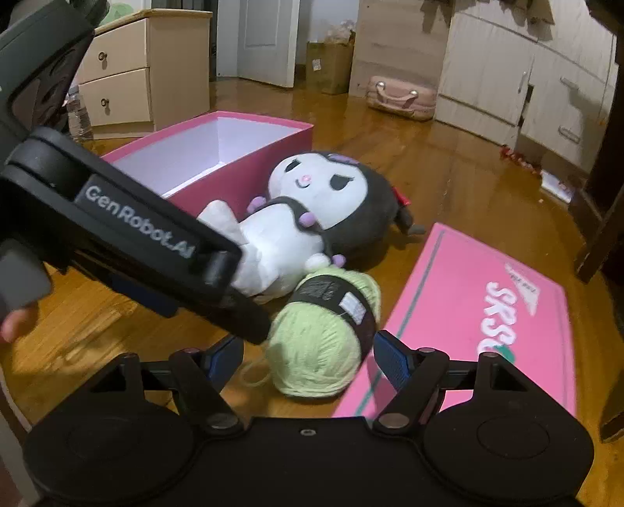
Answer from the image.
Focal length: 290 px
Input: Which is further into the scene, the spot at pixel x=339, y=257 or the spot at pixel x=403, y=403?
Output: The spot at pixel x=339, y=257.
Input: At what distance from the camera does the spot at pixel x=509, y=328 appear in cm?
Output: 20.5 cm.
Input: Okay, the spot at pixel x=233, y=150 versus the spot at pixel x=334, y=86: which one's closer to the camera?
Output: The spot at pixel x=233, y=150.
